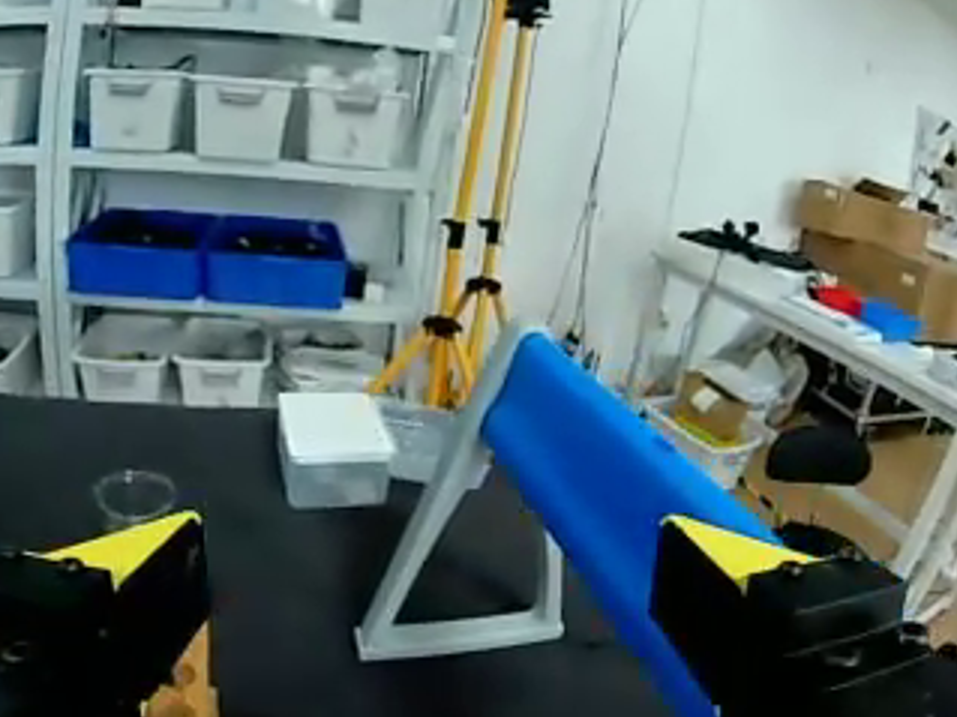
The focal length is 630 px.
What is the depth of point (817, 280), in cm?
198.5
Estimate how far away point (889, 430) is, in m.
2.746
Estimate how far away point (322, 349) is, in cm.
222.6
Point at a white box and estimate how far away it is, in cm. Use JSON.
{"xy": [334, 439], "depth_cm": 60.8}
